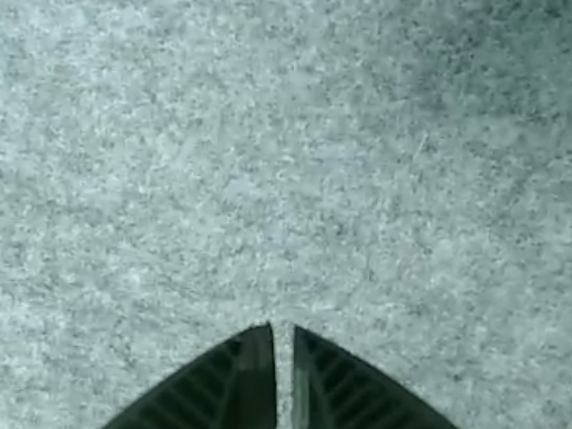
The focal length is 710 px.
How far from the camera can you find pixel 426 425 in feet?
0.321

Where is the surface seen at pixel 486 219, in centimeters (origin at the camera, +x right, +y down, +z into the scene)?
(5.7, 0.1, 19.8)

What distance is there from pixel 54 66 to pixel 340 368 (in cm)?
12.4

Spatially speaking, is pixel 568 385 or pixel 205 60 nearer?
pixel 205 60

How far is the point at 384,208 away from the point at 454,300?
3.6 centimetres

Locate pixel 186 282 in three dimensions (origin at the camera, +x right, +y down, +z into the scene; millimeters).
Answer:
(-30, 20, 213)

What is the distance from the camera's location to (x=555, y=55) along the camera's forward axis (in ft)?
0.598

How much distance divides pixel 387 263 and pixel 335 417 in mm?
105

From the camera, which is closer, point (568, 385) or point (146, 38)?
point (146, 38)

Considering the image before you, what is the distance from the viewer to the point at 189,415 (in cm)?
10.2

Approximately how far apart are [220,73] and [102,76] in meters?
0.032

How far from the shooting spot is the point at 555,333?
206mm

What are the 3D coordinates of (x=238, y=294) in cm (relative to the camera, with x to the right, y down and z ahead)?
(-1.4, 2.4, 21.3)

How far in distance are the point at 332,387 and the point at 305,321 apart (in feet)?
0.338

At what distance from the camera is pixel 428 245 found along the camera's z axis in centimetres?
20.2

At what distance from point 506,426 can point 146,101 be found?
0.146 metres

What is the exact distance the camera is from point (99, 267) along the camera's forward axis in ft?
0.701

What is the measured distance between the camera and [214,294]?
0.213m

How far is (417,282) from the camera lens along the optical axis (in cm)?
20.6

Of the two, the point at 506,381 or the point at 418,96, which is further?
the point at 506,381

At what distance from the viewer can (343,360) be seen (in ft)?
0.385
